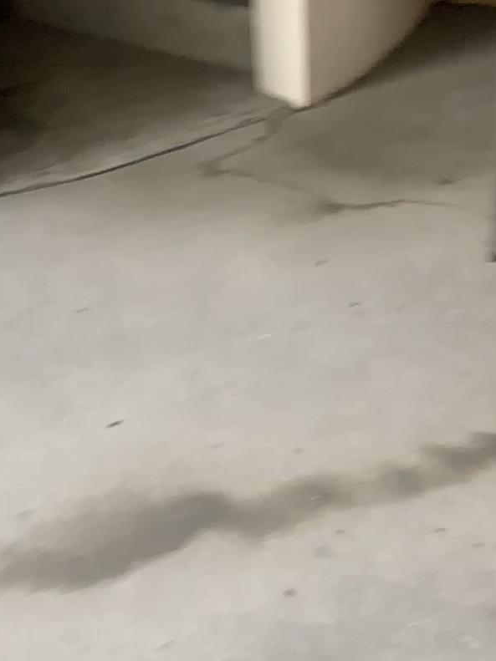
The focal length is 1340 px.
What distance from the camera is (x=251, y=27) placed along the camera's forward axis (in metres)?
3.30

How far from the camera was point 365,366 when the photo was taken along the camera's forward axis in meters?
2.47

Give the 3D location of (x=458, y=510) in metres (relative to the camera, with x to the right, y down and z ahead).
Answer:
(0.33, 0.28, 2.15)

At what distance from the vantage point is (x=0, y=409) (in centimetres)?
240

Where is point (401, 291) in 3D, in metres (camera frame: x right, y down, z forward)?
(0.30, -0.08, 2.66)

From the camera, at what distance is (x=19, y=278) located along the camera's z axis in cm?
275

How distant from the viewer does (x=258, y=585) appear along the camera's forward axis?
203 centimetres

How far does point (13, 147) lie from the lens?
10.7ft

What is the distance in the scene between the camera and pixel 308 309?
2619 mm

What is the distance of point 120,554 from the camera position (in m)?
2.09

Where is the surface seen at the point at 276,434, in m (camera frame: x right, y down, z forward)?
(0.05, 0.18, 2.32)

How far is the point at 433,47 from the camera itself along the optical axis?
3.67 m
